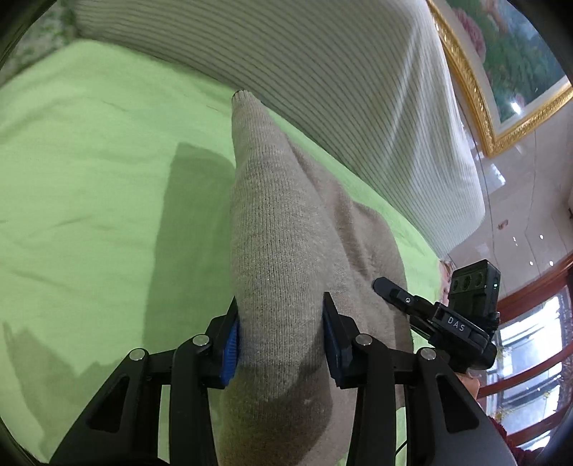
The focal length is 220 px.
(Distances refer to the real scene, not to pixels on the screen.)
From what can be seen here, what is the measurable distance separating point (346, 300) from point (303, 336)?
0.05 metres

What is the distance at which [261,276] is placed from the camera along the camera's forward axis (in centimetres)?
9.6

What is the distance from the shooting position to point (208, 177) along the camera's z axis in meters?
0.21

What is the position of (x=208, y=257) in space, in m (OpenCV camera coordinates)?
(-0.066, 0.015, 0.186)

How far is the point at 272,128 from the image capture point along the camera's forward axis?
0.14 metres

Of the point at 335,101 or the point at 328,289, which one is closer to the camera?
the point at 328,289

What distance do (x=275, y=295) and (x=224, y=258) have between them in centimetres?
11.6

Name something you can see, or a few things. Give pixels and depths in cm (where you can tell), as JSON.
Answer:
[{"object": "green bed sheet", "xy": [90, 161]}, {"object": "beige knit garment", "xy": [286, 222], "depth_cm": 10.9}, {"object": "gold-framed painting", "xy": [502, 71]}, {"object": "pale striped cushion", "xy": [322, 71], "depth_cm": 25.6}]

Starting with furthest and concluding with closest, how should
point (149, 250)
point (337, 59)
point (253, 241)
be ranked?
point (337, 59) > point (149, 250) > point (253, 241)

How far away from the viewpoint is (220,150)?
0.23m

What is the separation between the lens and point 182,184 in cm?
18.5

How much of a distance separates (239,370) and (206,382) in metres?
0.02

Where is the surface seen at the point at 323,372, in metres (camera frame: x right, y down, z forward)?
(0.018, 0.060, 0.087)

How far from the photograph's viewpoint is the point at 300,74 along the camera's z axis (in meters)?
0.26

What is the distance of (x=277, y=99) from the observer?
29.9cm

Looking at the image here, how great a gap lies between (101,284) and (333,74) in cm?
38.0

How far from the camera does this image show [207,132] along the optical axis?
0.732 ft

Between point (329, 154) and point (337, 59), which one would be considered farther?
point (329, 154)
